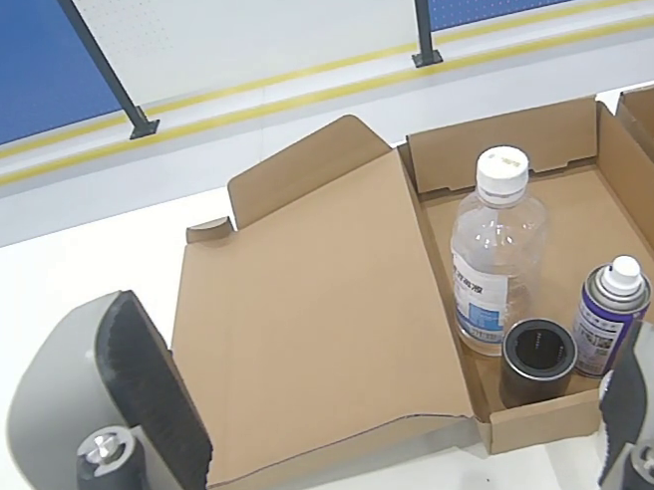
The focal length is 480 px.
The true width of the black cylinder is 4.7 centimetres.
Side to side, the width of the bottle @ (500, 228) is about 6.1 centimetres.
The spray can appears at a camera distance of 30.8 centimetres.
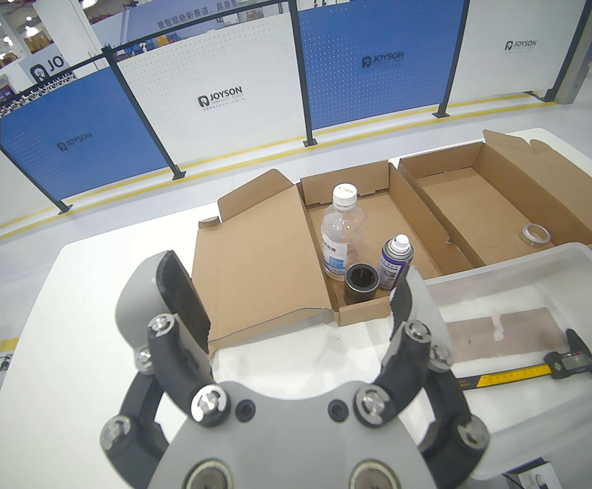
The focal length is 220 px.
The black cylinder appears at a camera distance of 34.2 centimetres.
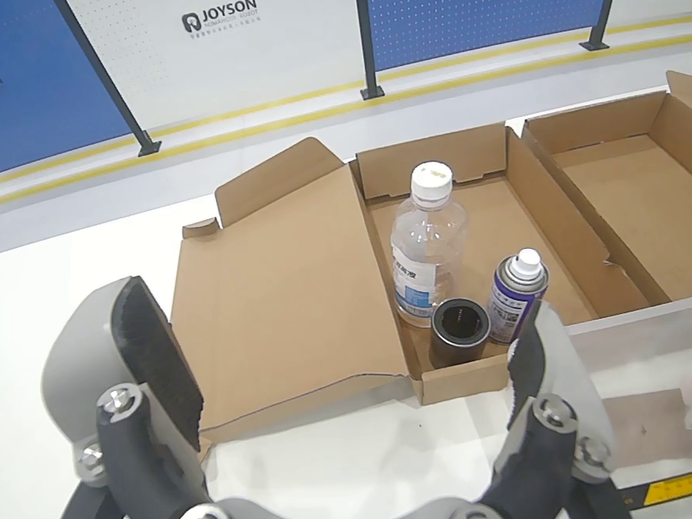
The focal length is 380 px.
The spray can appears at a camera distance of 30.9 centimetres.
